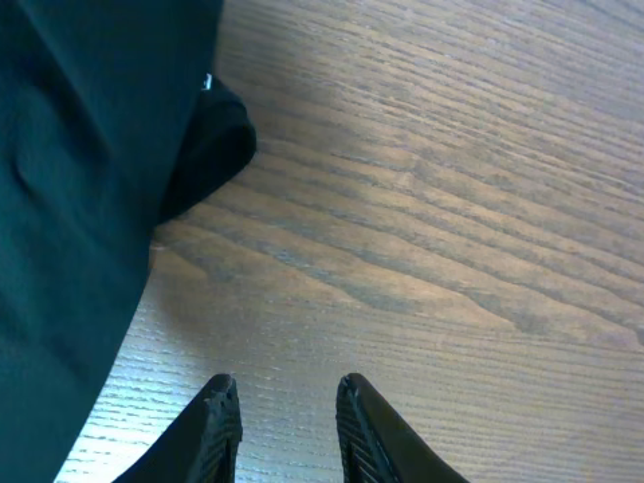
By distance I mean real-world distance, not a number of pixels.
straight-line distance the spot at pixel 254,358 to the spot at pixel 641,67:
29 centimeters
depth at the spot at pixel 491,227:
24 centimeters
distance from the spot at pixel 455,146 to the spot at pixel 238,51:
12 centimeters
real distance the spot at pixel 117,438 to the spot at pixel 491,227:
21 centimeters
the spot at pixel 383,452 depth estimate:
6 centimeters
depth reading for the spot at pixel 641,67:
28 centimeters
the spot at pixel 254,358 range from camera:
20 centimeters
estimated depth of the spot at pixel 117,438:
18 centimeters
